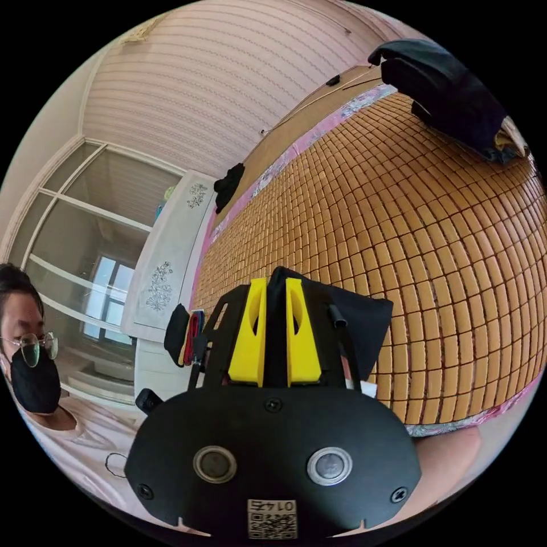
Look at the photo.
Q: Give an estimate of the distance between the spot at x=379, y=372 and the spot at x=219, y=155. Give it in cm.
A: 198.7 cm.
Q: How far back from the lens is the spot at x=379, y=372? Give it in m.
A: 0.170 m.
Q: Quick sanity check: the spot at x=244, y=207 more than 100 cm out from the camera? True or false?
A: False.
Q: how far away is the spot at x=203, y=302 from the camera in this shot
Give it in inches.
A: 35.0 in.
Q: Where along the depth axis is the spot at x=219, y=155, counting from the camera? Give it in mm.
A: 1335 mm.
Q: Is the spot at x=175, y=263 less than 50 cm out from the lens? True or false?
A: False.
